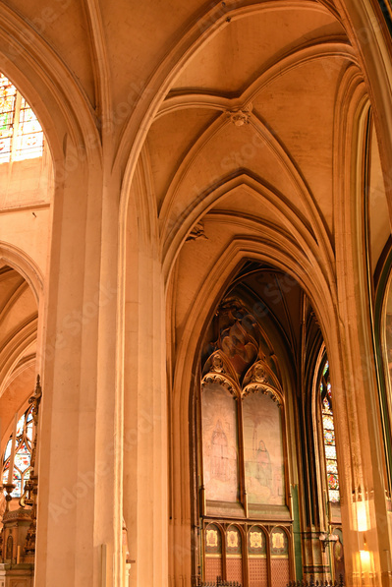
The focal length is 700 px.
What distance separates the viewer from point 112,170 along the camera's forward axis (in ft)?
32.1

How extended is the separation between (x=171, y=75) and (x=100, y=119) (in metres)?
1.25

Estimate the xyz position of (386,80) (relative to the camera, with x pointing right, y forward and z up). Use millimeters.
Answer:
(1915, 7356, 2143)

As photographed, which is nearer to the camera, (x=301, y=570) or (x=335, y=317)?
(x=335, y=317)

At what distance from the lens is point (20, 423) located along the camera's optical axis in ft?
90.3

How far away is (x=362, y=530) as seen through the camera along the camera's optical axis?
1337cm

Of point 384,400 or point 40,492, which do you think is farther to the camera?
point 384,400

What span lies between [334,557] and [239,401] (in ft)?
22.5

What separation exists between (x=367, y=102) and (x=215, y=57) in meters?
2.95

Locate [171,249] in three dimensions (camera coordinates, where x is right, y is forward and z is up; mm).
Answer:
(-489, 13708, 856)

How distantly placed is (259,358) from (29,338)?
786 cm

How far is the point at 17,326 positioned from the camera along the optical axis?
20422mm

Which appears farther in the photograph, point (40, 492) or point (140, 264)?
point (140, 264)

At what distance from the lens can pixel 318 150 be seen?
560 inches

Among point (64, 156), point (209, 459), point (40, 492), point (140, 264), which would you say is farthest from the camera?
point (209, 459)

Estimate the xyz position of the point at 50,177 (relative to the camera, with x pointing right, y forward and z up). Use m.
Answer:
(-3.42, 16.37, 2.72)

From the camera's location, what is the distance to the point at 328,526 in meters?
23.4

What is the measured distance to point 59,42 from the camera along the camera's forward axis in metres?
9.89

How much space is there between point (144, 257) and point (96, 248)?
3.92 metres

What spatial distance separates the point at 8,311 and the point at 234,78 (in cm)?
1056

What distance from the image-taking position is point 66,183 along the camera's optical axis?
968 cm

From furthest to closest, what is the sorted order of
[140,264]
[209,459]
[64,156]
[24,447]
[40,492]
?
1. [24,447]
2. [209,459]
3. [140,264]
4. [64,156]
5. [40,492]

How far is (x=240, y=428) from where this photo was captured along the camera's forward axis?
22642 mm
